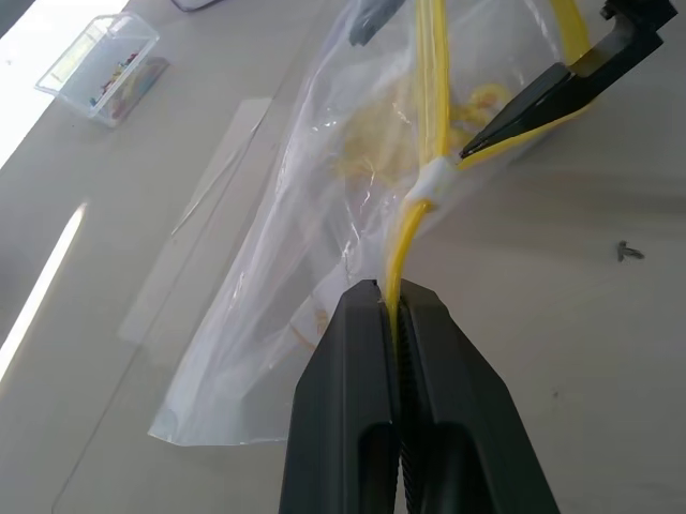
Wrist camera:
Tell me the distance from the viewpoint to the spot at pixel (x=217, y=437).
17.4 centimeters.

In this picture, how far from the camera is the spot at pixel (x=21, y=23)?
62.8 centimeters.

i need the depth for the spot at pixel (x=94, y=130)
41.4 centimeters.

